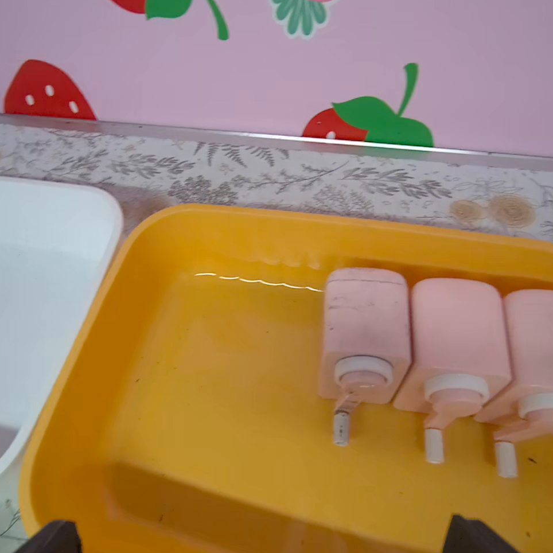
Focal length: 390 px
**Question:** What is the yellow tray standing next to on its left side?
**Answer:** It is next to a white tray.

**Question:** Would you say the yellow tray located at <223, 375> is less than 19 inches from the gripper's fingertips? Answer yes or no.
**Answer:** Yes.

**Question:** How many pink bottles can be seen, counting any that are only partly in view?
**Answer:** There are three pink bottles.

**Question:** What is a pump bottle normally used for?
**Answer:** Dispensing liquid, such as soap or lotion

